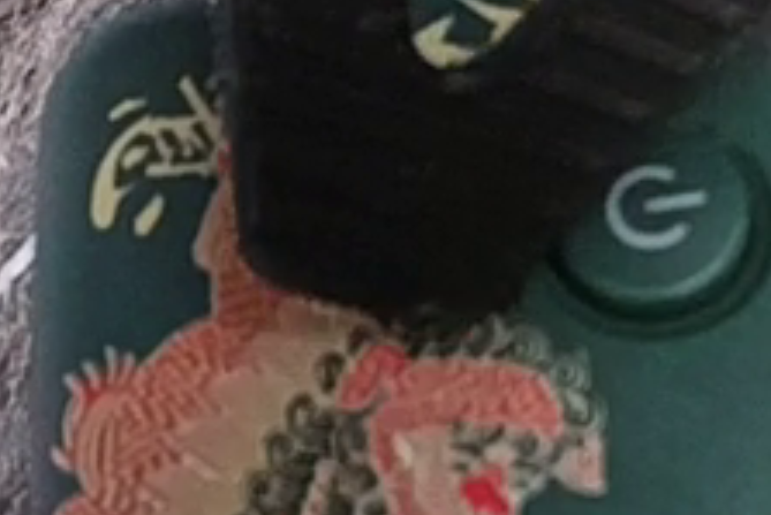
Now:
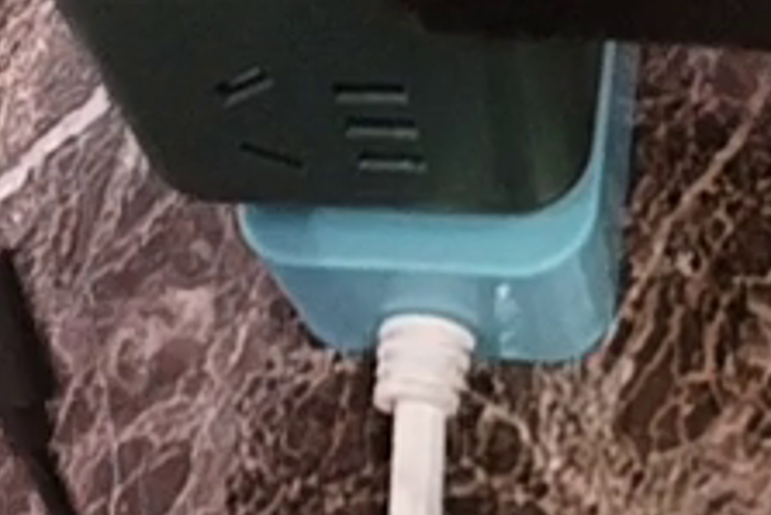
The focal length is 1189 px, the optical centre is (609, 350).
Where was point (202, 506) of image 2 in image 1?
out of view
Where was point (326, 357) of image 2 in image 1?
hidden
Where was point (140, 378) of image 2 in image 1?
hidden
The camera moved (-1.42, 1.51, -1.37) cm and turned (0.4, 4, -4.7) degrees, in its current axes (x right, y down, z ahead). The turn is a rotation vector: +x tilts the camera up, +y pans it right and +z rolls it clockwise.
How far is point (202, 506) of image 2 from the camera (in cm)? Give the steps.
Same point in image 1: out of view, so can't triangulate
Depth by eye ≈ 17.0 cm
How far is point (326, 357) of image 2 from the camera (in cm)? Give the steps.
Same point in image 1: hidden, so can't triangulate
Depth by eye ≈ 17.7 cm
